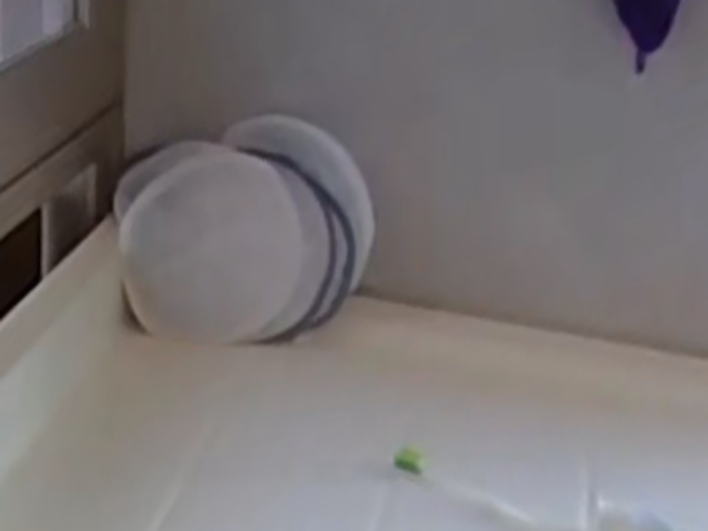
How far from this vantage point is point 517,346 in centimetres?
107.0

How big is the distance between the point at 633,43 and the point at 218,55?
409 mm

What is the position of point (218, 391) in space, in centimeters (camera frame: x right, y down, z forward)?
(-10.5, 9.8, 99.2)

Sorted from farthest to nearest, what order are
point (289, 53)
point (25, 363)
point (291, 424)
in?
point (289, 53)
point (291, 424)
point (25, 363)

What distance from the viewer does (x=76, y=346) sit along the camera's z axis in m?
0.937

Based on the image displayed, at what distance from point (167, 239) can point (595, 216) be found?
0.341 metres

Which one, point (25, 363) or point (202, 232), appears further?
point (202, 232)

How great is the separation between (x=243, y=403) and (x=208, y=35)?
15.26 inches

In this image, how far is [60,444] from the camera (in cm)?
90.3

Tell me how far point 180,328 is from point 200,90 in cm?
35.8

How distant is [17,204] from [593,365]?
1.548ft

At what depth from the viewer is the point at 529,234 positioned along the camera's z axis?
1.070 meters

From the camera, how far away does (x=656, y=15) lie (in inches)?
39.95

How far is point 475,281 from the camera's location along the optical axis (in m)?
1.082

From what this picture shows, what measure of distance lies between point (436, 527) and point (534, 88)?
37.9cm

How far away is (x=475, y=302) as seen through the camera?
3.582ft

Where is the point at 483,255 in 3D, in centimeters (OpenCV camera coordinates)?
(10.4, -0.7, 107.2)

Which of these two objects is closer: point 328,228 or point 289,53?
point 328,228

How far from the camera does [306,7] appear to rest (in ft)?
3.900

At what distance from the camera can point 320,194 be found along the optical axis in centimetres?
106.8

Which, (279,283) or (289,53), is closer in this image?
(279,283)

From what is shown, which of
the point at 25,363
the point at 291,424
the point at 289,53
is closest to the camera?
the point at 25,363

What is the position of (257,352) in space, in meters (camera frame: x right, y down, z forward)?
(-0.078, 0.070, 1.034)
